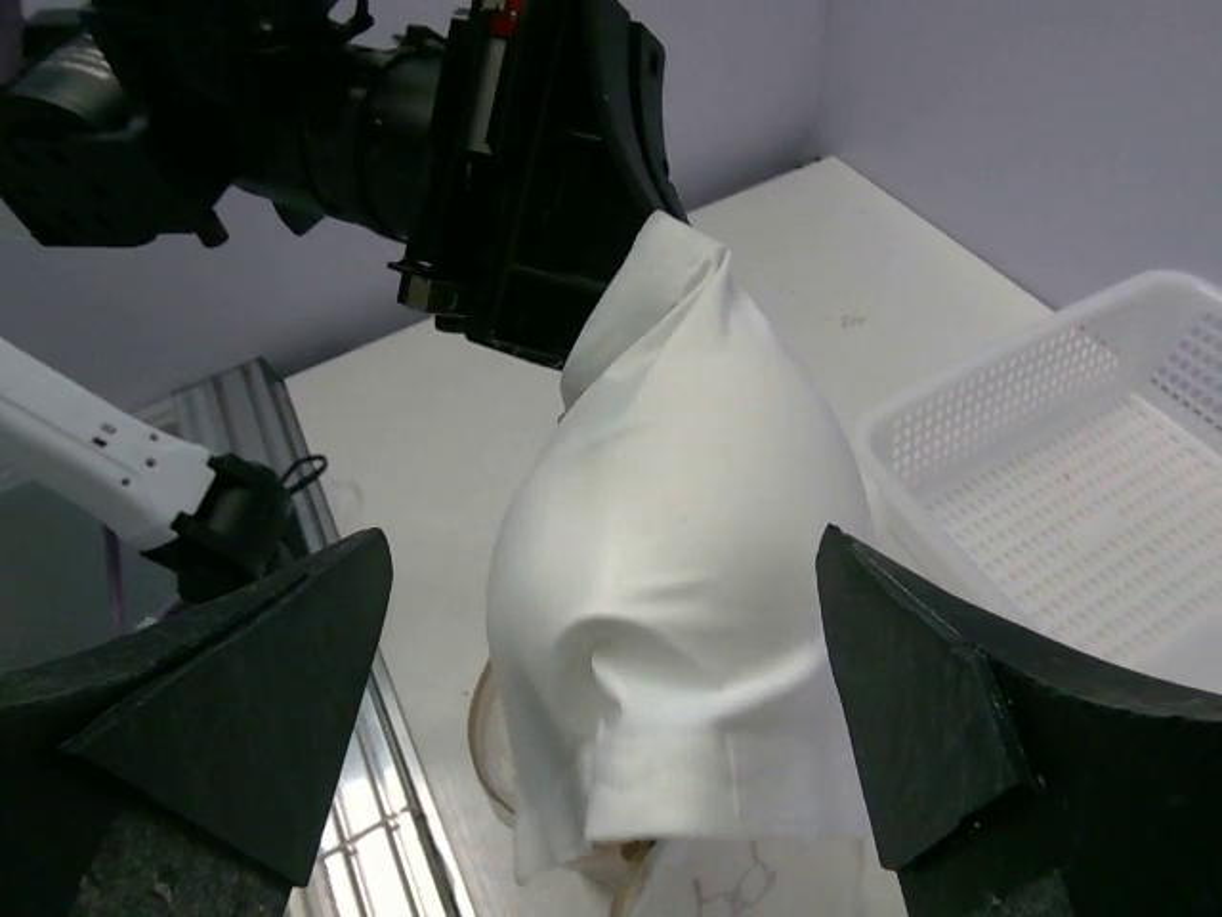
The span of the fabric located at column 663, row 677 from edge to edge is 9 cm.
Measured along its longest side, the fabric located at column 663, row 677 is about 15 cm.
Comparing the fabric located at column 663, row 677 and the white perforated basket located at column 1051, row 472, the more distant object is the white perforated basket.
